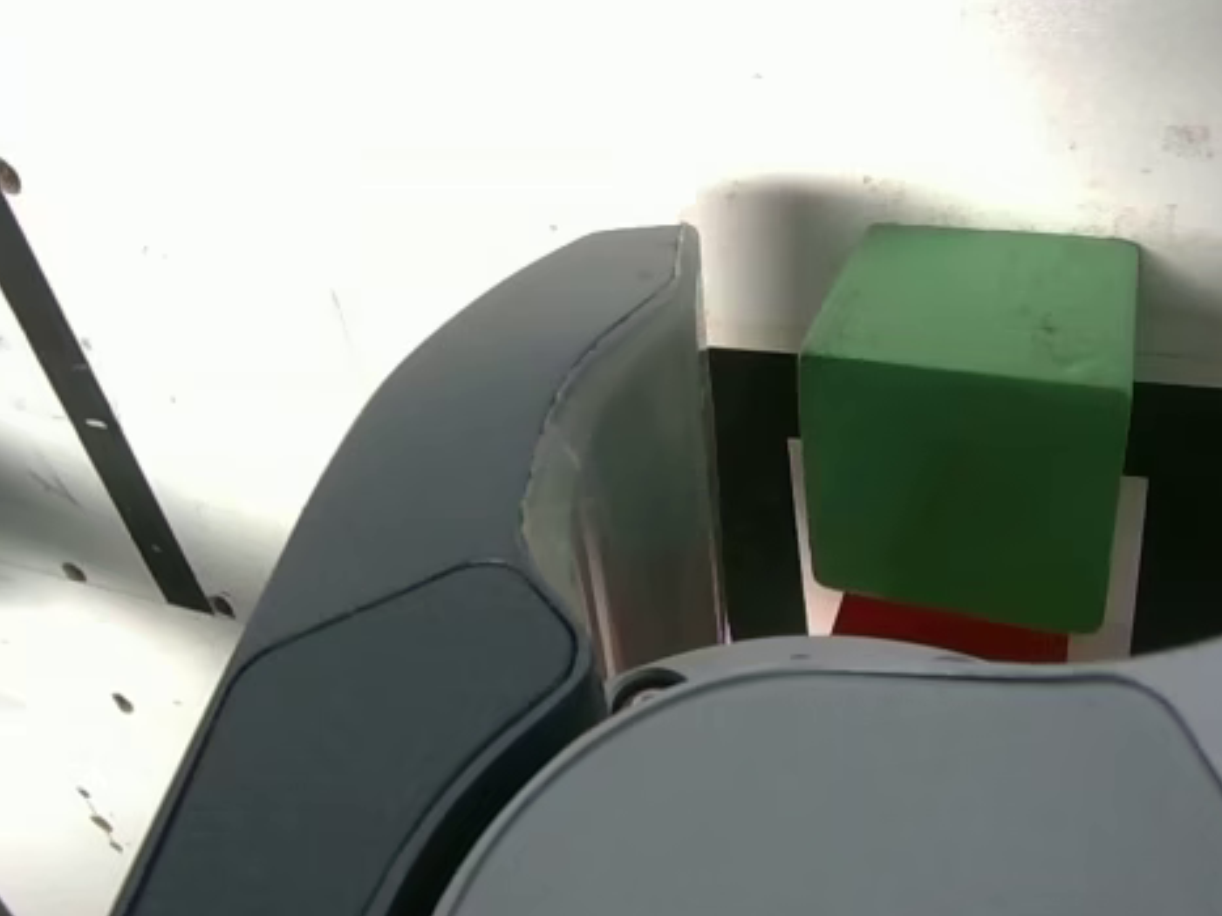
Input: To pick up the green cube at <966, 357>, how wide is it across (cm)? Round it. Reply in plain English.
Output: In reality, the green cube at <966, 357> is 4 cm wide.
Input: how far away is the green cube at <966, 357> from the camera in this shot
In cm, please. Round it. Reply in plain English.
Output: The estimated depth of the green cube at <966, 357> from the camera is 13 cm.
